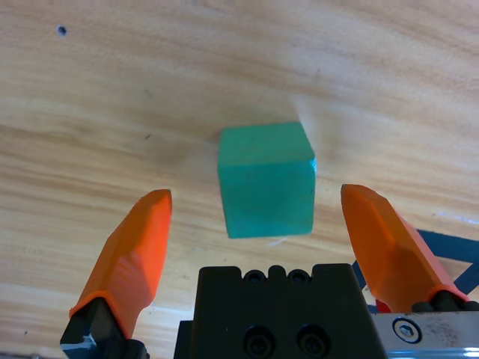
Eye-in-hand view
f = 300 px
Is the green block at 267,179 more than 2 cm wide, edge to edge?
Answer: Yep
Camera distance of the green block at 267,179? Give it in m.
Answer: 0.121 m
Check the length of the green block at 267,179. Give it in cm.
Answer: 5.5 cm
